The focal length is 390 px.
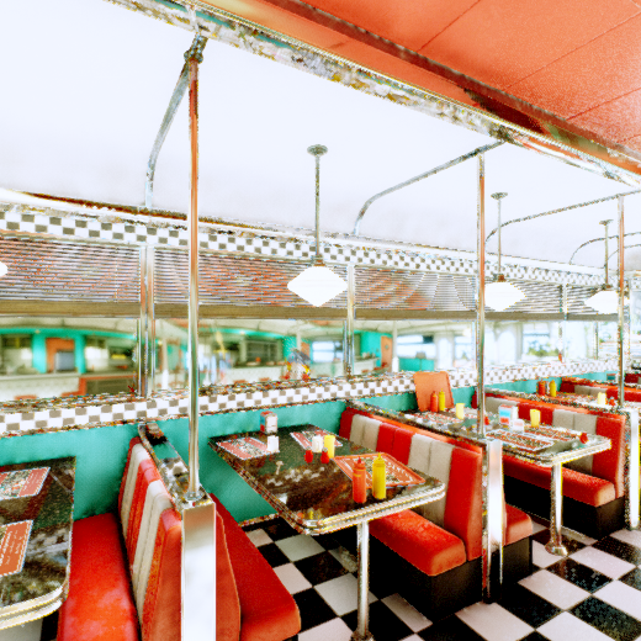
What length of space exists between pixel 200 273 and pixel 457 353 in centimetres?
336

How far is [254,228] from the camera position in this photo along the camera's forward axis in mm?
3468

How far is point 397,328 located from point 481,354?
1.75 metres

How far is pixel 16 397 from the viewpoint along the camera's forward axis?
8.76 feet

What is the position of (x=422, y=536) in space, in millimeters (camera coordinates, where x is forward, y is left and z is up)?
(2662, -672, -1449)

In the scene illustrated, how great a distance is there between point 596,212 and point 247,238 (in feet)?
12.6

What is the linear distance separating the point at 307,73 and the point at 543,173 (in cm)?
232

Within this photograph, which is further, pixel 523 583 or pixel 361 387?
pixel 361 387

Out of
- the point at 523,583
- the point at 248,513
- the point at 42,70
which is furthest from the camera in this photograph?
the point at 248,513

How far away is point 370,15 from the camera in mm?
1749

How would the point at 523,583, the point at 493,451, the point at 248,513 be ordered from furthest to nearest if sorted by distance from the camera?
1. the point at 248,513
2. the point at 523,583
3. the point at 493,451

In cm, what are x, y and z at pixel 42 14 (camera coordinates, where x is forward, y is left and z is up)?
(152, 111, 122)

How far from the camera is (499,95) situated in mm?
2350

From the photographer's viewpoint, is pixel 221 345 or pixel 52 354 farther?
pixel 221 345

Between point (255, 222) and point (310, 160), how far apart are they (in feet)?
2.54

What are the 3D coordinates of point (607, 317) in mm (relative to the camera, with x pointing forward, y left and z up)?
(6885, -4772, 45)

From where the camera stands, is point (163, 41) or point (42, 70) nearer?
point (163, 41)

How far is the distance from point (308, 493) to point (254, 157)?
2.32 meters

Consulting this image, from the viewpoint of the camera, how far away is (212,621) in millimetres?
1700

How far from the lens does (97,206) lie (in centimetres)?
282

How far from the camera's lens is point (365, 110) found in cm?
230

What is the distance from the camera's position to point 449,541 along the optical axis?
262 centimetres

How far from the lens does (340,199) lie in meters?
3.77
